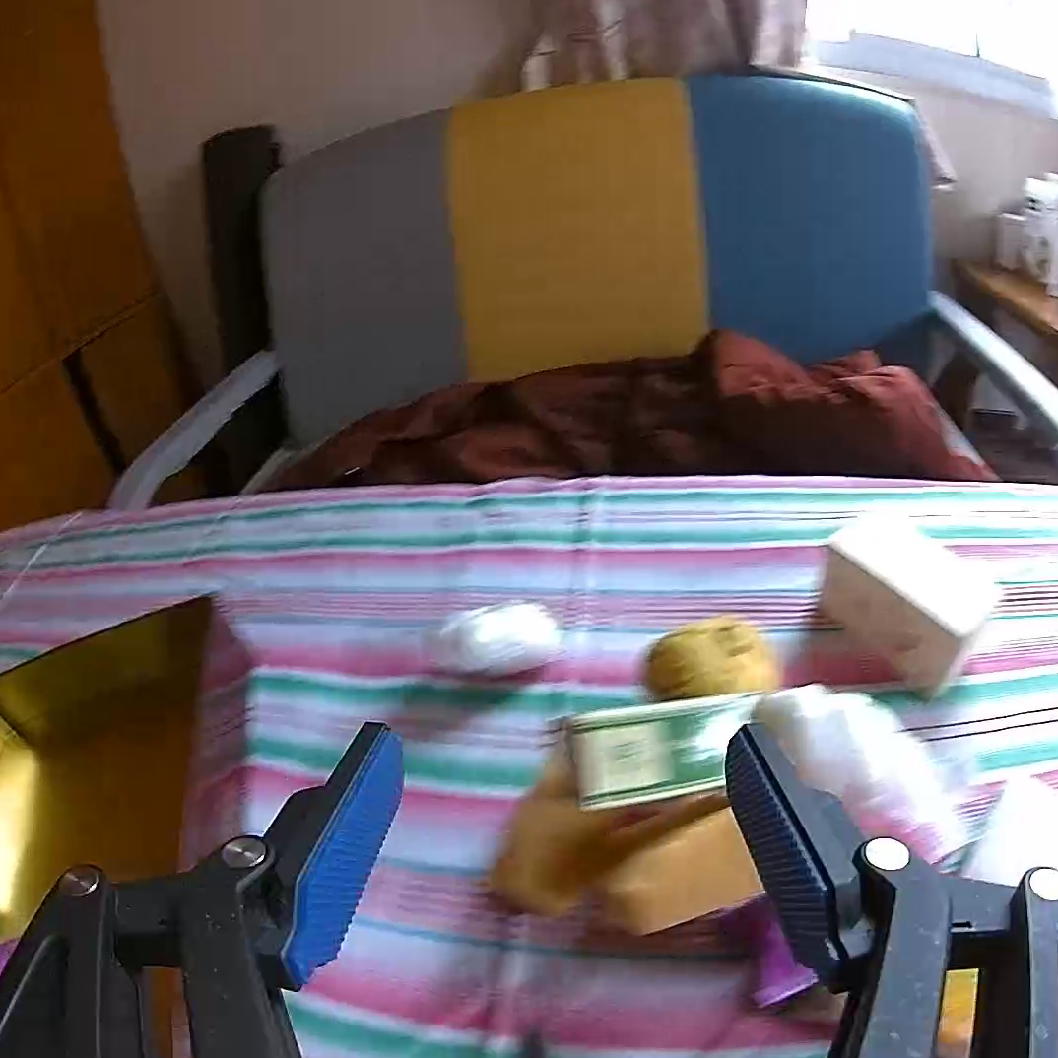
Q1. Is the white wad narrow enough for gripper fingers that max out at 6.4 cm?
A1. Yes.

Q2. The cream box at (907, 606) is the goal: which vertical direction on screen gets the tan pouch there?
A2. up

Q3. Looking at this image, is the cream box at (907, 606) placed to the right or the left of the tan pouch?
A3. right

Q4. Would a person carrying the white wad over to the yellow ball have to move it toward the right or the left side of the photo?
A4. right

Q5. To place the tan pouch at the yellow ball, would a person move it down or up in the picture?
A5. up

Q6. Depth relative to the camera, the cream box at (907, 606) vs the green-and-white box at (641, 754): closer or farther?
A6. farther

Q7. To bring the white roll to the green-and-white box at (641, 754), should the robot move it toward the left or the right side of the image?
A7. left

Q8. The white wad remains still. In the picture, must the tan pouch travel down or up to get to it?
A8. up

